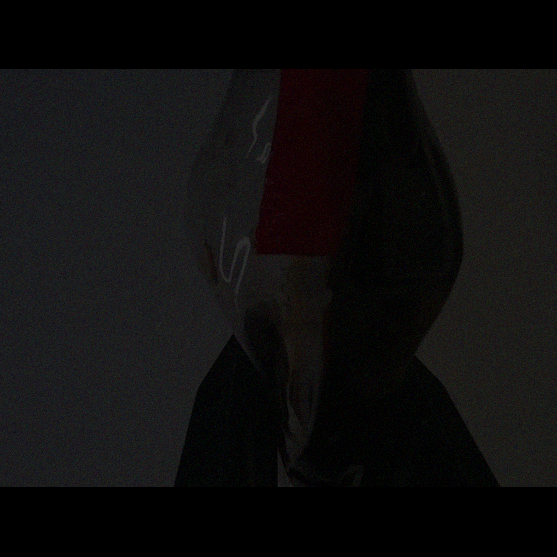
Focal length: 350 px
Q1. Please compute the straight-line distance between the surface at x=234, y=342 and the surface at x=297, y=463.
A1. About 28 mm

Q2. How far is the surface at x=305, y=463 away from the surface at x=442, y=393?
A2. About 31 mm

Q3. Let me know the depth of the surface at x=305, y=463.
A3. About 67 mm

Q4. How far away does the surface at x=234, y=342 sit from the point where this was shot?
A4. About 77 mm

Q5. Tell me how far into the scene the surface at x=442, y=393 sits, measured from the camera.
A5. About 70 mm

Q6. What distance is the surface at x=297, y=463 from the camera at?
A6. About 68 mm

